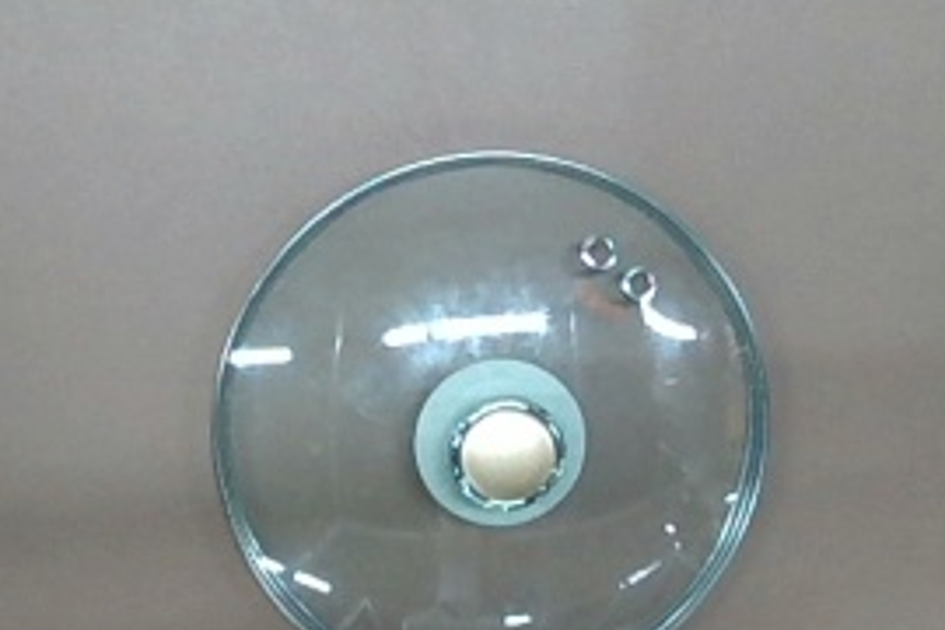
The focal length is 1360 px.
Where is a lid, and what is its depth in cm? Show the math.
Position in the image: (488, 421)
Edge pixels: (218, 427), (764, 427)
Size in the image = 764 - 218 = 546 px
Actual size ~ 23.7 cm
Depth = focal length * actual size / size in the image = 1360 * 23.7 / 546 = 59.0 cm
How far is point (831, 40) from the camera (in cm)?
56.7
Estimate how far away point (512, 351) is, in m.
0.585
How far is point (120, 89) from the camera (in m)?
0.568
